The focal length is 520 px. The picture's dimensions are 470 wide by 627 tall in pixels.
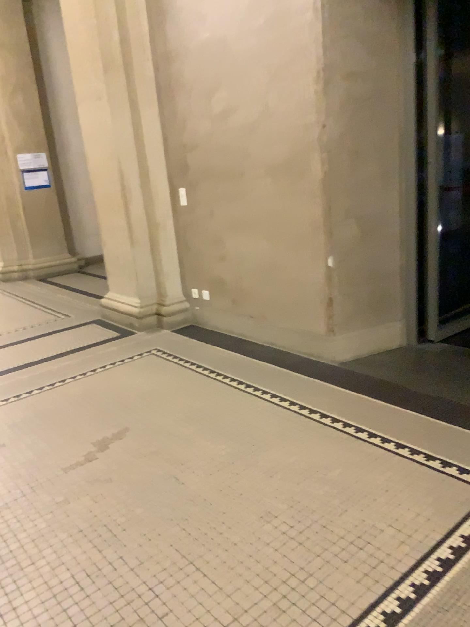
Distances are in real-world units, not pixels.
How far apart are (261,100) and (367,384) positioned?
1.99m

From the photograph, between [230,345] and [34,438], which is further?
[230,345]

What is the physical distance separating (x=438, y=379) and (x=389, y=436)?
0.78 meters

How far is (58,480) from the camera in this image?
2.52 m

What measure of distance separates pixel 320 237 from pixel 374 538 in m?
1.98

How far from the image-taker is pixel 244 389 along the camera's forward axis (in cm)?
335

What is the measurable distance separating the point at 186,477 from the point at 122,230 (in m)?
2.93

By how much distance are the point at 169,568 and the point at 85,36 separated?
415 cm

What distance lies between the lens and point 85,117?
463 cm

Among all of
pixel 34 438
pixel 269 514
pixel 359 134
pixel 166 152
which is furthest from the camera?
pixel 166 152

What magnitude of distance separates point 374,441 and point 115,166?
10.9 ft

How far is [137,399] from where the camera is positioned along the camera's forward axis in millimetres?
3348

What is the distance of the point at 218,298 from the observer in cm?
448

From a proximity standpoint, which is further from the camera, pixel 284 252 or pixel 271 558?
pixel 284 252

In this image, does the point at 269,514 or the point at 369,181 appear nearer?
the point at 269,514

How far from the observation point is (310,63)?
125 inches

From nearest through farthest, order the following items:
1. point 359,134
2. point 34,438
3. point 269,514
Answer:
1. point 269,514
2. point 34,438
3. point 359,134

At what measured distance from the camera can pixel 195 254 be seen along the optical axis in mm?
4559

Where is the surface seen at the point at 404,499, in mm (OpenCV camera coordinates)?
(693, 787, 2133)

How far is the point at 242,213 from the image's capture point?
3945 mm

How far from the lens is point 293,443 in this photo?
8.69 ft

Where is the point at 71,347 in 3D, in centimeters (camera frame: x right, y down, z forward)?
(-138, 35, 443)

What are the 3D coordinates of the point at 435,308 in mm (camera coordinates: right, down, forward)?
(1470, 15, 3809)
